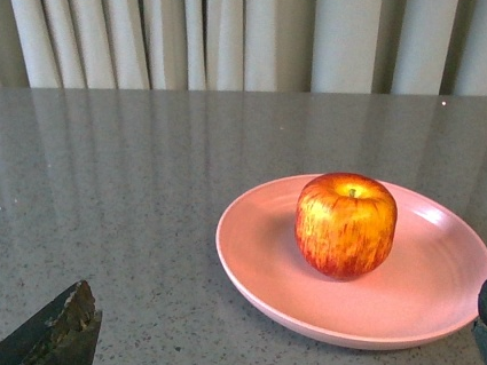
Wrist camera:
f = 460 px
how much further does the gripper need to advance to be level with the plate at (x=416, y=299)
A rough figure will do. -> 16 centimeters
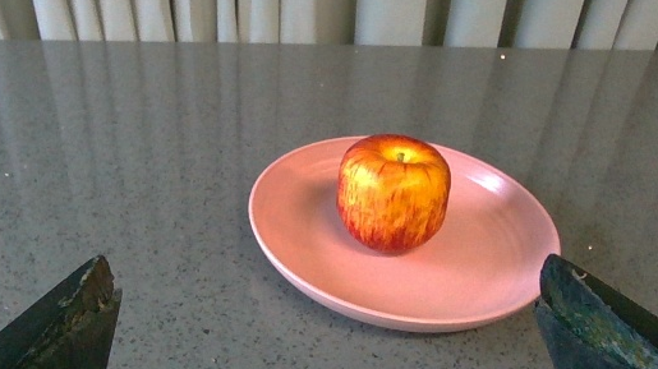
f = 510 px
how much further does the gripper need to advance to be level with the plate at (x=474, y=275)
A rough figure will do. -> 16 centimeters
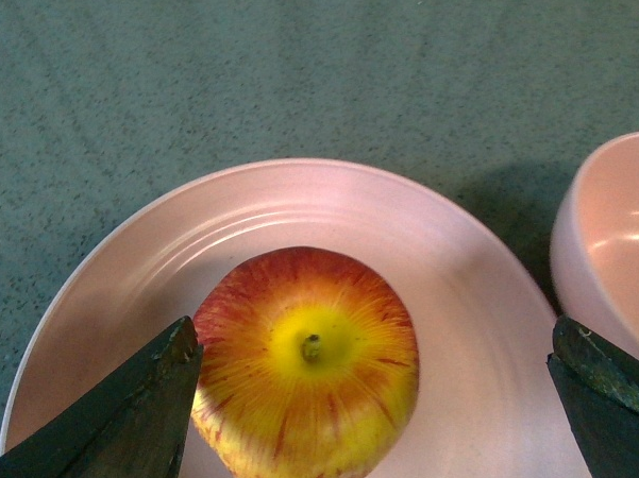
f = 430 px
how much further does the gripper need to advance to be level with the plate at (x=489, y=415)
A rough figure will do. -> 3 centimeters
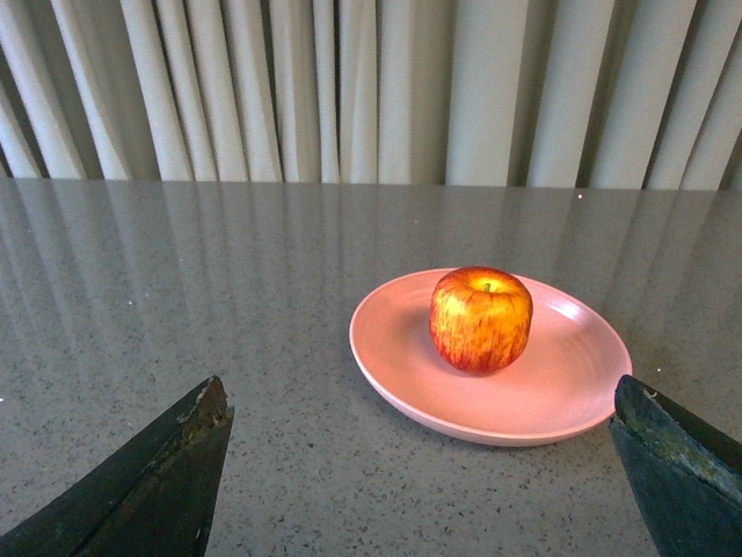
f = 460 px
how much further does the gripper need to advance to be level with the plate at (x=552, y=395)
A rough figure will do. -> 16 centimeters
